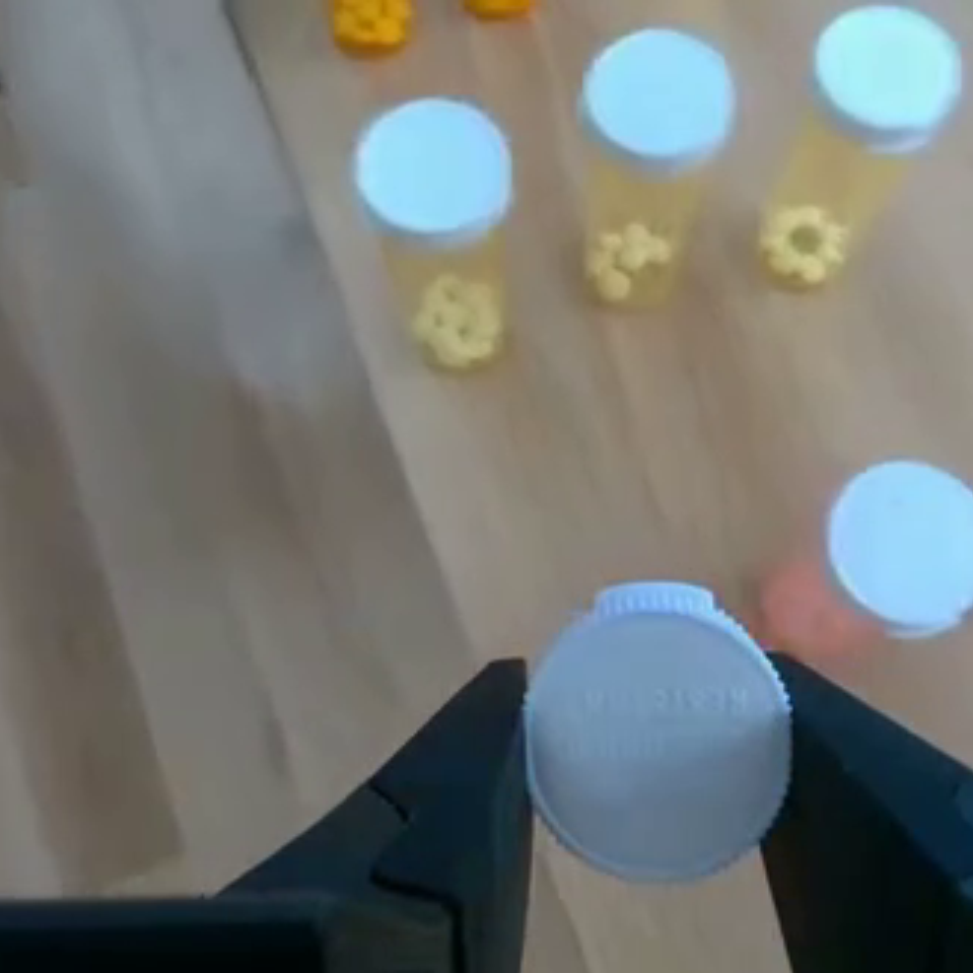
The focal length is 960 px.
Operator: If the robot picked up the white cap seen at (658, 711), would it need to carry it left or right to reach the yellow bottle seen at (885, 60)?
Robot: right
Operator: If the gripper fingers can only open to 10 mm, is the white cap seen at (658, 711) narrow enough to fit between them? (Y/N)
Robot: N
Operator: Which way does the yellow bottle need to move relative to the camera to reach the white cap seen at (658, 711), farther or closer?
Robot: closer
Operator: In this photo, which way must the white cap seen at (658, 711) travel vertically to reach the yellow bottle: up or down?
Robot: up
